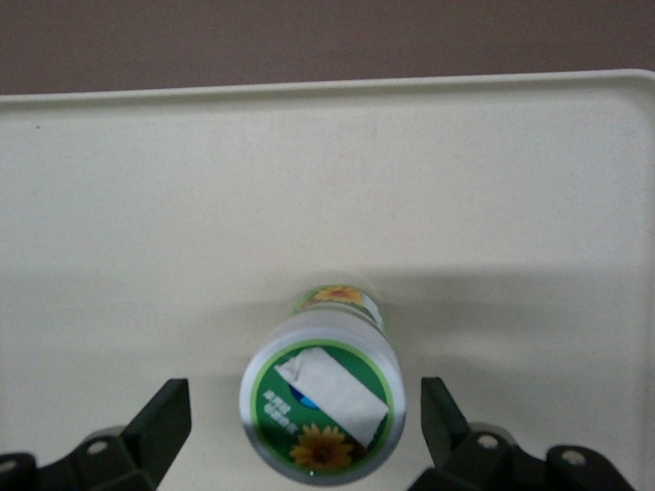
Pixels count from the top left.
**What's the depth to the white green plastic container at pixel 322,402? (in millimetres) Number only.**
113

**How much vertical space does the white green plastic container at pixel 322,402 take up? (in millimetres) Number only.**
99

